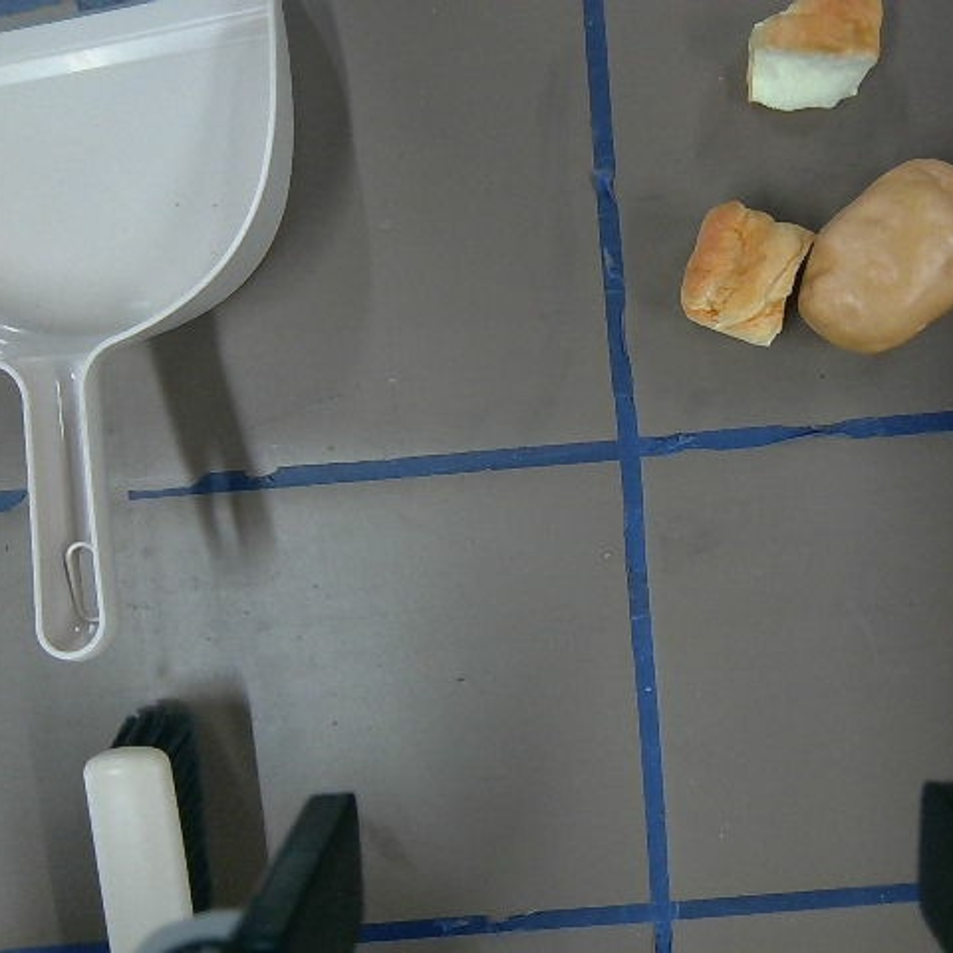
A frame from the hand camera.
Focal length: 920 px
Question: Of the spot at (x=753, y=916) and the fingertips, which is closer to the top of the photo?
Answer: The fingertips.

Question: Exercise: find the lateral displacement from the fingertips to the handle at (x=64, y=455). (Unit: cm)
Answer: 22.2 centimetres left.

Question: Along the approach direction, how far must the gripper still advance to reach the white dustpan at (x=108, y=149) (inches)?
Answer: About 12.0 inches.

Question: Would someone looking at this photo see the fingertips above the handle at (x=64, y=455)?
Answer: No.

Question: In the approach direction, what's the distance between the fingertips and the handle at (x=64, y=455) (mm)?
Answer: About 232 millimetres.

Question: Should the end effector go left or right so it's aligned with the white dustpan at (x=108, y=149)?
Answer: Left.

